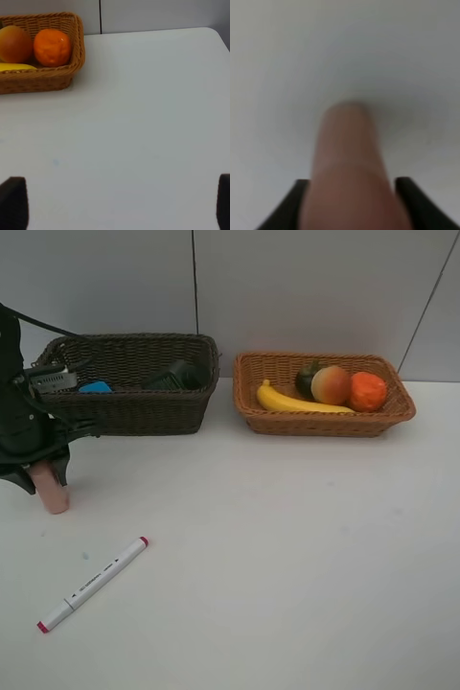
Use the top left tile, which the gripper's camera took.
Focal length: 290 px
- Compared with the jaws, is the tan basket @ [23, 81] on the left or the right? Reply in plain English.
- For alignment with the tan basket @ [23, 81], the direction of travel is left.
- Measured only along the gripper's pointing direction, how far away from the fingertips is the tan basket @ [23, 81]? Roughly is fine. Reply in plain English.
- Measured along the approach axis, the fingertips are short of the tan basket @ [23, 81] by 36 cm.
